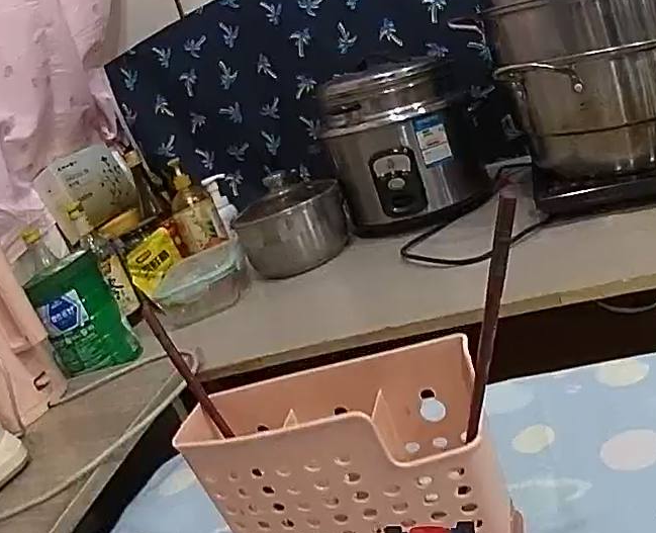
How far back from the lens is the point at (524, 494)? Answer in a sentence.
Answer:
The camera is separated from the point at (524, 494) by 407 mm.
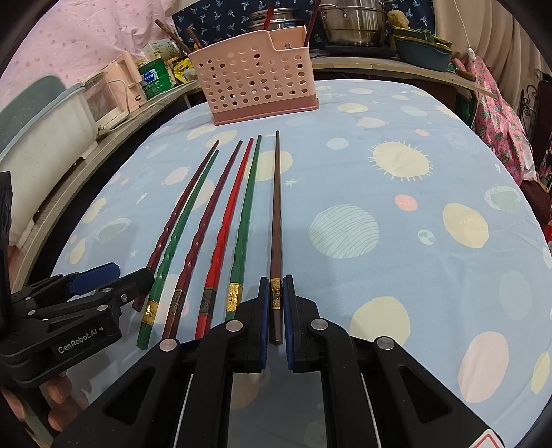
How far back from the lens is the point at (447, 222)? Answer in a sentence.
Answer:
The camera is separated from the point at (447, 222) by 125 mm.
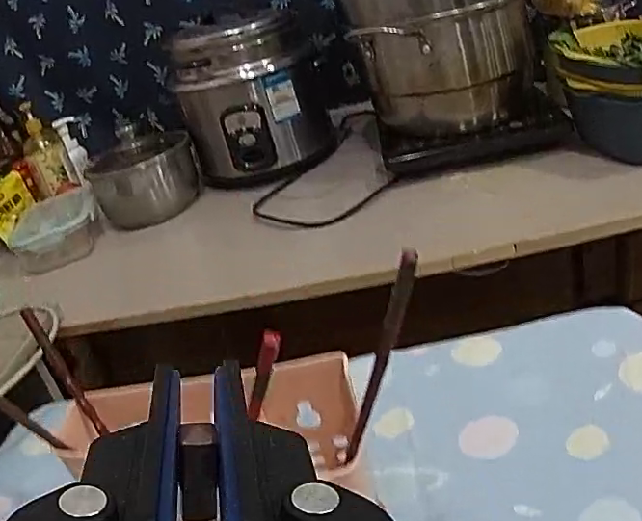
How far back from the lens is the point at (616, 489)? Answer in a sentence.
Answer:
The camera is separated from the point at (616, 489) by 364 mm.
